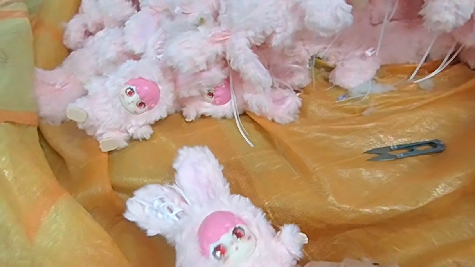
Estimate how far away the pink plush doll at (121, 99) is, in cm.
45.9
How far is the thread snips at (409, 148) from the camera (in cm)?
41.7
